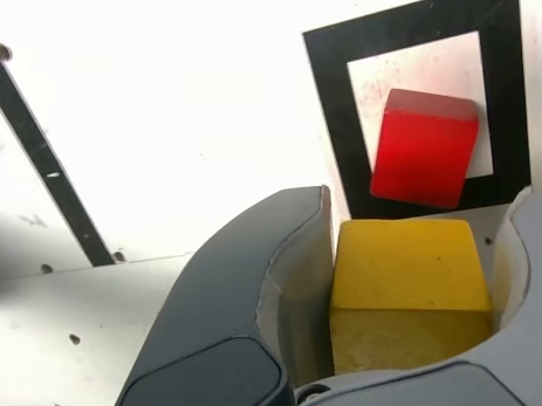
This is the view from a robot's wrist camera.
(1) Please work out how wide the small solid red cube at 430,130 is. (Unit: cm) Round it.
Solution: 4 cm
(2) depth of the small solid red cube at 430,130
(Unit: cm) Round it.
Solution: 19 cm
